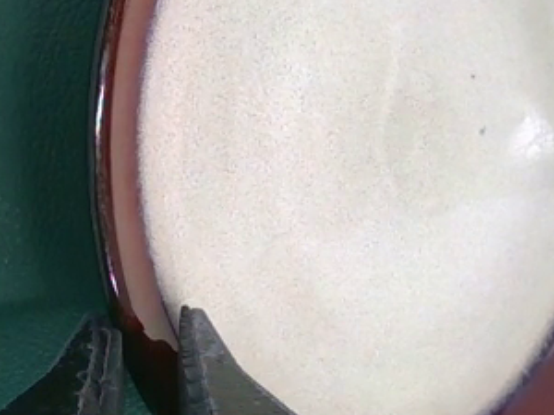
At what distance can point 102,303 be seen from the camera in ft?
0.549

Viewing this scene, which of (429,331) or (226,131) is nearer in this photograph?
(226,131)

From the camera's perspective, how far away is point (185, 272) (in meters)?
0.159

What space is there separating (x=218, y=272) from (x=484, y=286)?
0.308 ft

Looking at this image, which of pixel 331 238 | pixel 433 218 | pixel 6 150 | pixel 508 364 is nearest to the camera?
pixel 6 150

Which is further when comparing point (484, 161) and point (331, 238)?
point (484, 161)

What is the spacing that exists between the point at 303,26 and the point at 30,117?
0.224ft

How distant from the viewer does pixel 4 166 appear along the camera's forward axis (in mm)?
156

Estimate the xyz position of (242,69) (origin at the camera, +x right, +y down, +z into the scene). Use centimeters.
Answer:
(-0.8, -3.1, 16.7)

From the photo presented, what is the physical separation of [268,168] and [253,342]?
0.041 metres

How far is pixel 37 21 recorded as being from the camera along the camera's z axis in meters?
0.162

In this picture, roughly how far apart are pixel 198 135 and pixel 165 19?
26mm

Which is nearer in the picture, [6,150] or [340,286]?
[6,150]

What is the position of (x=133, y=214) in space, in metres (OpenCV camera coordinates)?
(-0.029, 0.002, 0.147)

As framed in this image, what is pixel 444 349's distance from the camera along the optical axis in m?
0.214

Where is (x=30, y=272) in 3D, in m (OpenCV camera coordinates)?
(-0.056, 0.015, 0.158)

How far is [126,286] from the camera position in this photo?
137mm

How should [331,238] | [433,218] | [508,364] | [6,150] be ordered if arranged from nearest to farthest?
[6,150]
[331,238]
[433,218]
[508,364]

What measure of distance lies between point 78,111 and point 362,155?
2.87 inches

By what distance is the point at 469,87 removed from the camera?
216 millimetres

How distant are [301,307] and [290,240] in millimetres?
17

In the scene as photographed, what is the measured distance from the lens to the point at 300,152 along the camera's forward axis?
0.587ft

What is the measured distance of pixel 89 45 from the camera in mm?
169
